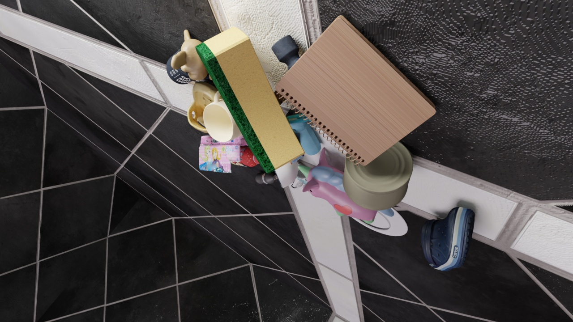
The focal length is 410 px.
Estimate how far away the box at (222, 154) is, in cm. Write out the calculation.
Edge pixels: (199, 145), (247, 145)
True span parallel to the image plane ≈ 13.4 cm
Span in pixels = 247 - 199 = 48 px
Distance = focal length × true span / span in pixels = 410 × 13.4 / 48 = 114.5 cm
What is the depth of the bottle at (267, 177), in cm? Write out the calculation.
Edge pixels: (255, 178), (277, 178)
True span parallel to the image plane ≈ 7.1 cm
Span in pixels = 277 - 255 = 22 px
Distance = focal length × true span / span in pixels = 410 × 7.1 / 22 = 132.3 cm
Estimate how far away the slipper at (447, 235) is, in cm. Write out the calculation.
Edge pixels: (453, 208), (453, 268)
True span parallel to the image plane ≈ 13.3 cm
Span in pixels = 268 - 208 = 60 px
Distance = focal length × true span / span in pixels = 410 × 13.3 / 60 = 90.9 cm
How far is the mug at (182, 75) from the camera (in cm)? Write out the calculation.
Edge pixels: (167, 61), (211, 84)
True span parallel to the image plane ≈ 11.6 cm
Span in pixels = √((211 - 167)² + (84 - 61)²) = 50 px
Distance = focal length × true span / span in pixels = 410 × 11.6 / 50 = 95.1 cm
